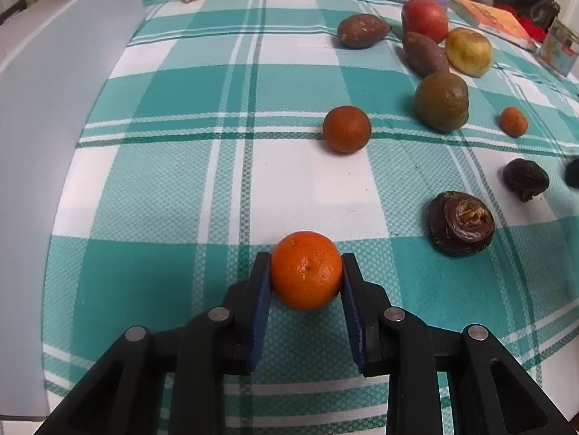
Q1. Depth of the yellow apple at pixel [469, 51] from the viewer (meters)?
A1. ~0.255 meters

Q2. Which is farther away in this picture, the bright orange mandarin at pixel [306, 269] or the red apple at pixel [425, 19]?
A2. The red apple

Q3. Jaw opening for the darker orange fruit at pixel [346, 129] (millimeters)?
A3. ~32 millimeters

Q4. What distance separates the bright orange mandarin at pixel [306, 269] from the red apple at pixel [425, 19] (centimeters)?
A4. ~32.3 centimeters

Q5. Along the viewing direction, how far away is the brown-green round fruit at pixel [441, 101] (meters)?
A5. ~0.185 meters

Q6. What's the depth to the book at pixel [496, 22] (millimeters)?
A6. ~434 millimeters

